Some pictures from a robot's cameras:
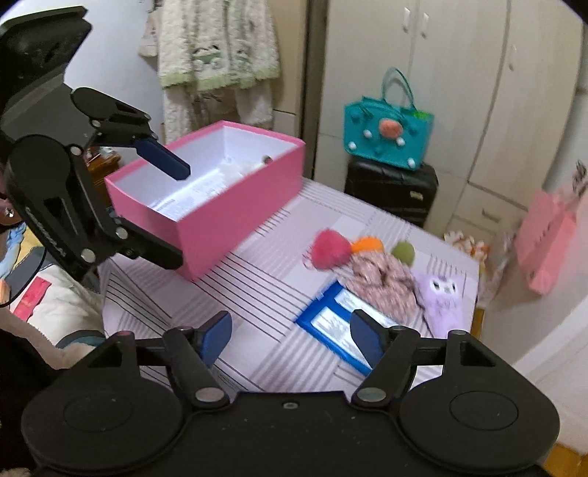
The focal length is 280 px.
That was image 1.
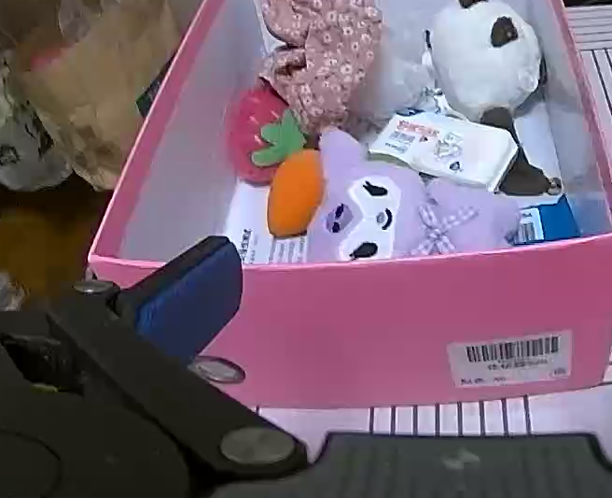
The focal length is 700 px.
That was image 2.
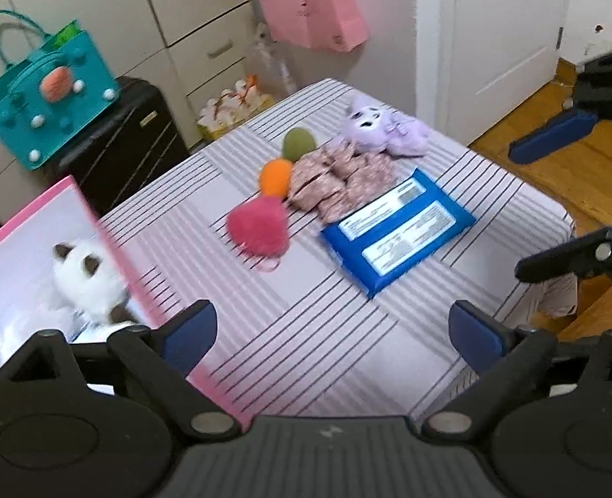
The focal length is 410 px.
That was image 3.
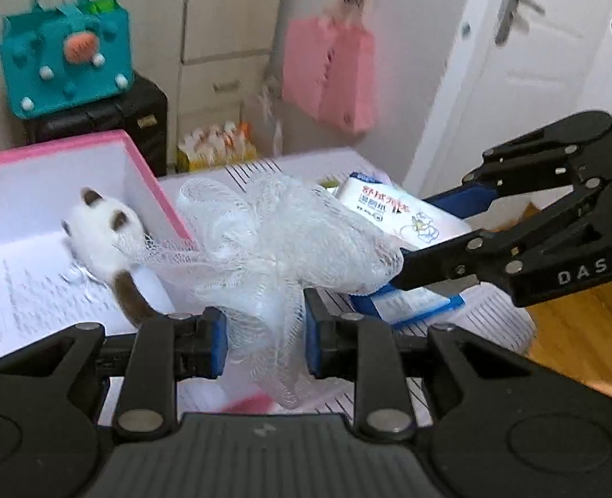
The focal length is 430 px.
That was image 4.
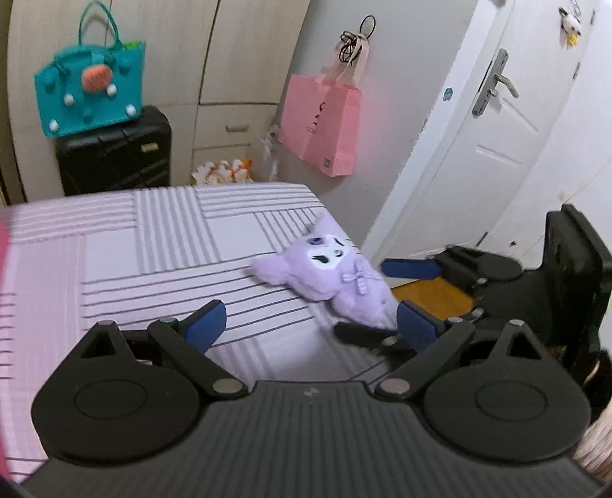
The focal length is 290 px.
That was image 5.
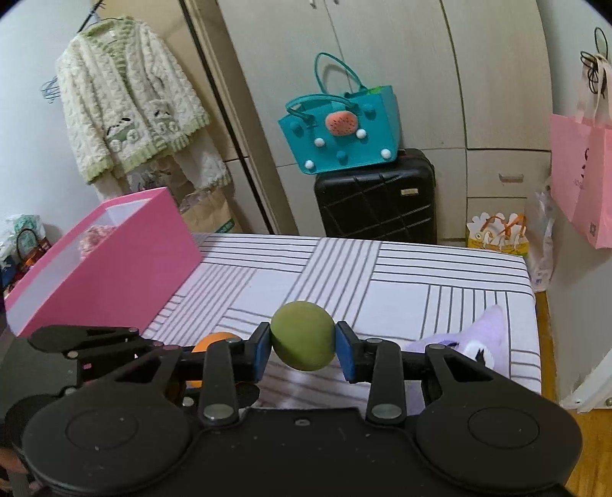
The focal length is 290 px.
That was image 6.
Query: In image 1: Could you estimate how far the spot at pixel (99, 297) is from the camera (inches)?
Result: 30.5 in
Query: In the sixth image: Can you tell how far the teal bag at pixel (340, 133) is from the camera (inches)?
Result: 26.1 in
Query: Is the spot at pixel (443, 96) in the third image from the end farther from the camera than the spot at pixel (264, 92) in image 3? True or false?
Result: False
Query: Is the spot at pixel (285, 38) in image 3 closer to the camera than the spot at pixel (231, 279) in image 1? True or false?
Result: False
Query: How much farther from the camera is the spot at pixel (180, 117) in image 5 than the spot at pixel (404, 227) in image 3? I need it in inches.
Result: 19.6 in
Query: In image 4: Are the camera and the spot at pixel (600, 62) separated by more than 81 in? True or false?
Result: False
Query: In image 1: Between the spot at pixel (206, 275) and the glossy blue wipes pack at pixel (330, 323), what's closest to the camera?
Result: The glossy blue wipes pack at pixel (330, 323)
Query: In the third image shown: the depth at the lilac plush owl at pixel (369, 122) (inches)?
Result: 16.5 in
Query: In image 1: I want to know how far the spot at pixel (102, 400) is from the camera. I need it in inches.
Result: 1.9 in
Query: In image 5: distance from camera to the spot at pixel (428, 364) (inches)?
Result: 2.6 in
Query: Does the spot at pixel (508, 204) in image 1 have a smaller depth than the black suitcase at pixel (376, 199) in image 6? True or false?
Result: False
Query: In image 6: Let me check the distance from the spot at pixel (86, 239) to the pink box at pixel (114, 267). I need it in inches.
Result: 4.3 in
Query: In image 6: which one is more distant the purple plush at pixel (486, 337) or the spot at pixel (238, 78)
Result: The spot at pixel (238, 78)
